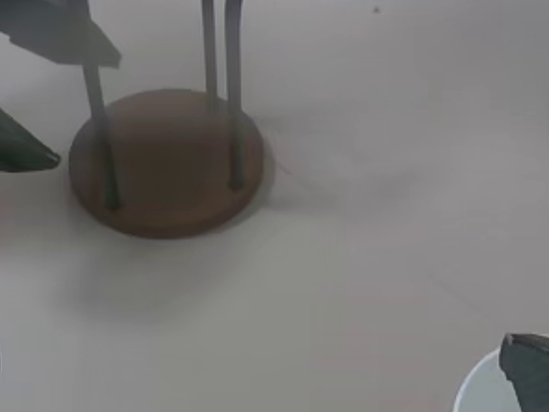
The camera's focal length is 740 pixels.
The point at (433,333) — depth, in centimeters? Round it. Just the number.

34

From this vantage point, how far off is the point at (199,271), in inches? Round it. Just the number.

14

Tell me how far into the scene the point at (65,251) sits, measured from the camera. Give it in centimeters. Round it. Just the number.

35

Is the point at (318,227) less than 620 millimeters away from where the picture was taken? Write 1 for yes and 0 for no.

1

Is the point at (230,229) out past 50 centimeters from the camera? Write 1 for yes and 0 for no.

0

